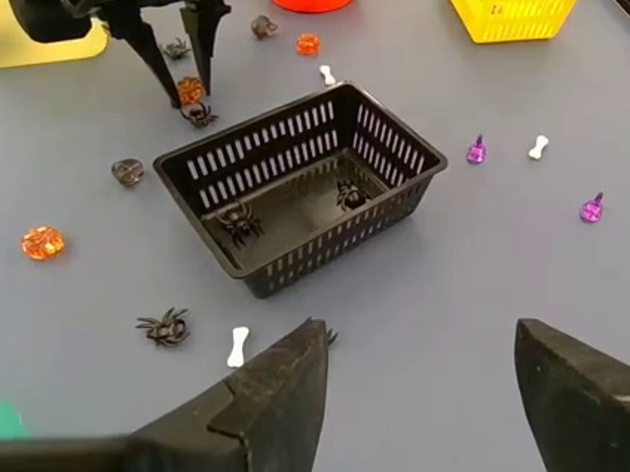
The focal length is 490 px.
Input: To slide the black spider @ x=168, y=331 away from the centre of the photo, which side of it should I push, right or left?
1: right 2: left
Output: 1: right
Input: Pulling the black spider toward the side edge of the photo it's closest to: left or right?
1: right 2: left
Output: 2: left
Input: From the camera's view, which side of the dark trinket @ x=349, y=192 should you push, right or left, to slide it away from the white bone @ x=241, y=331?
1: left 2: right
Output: 1: left
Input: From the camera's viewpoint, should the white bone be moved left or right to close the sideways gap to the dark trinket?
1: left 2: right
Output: 2: right
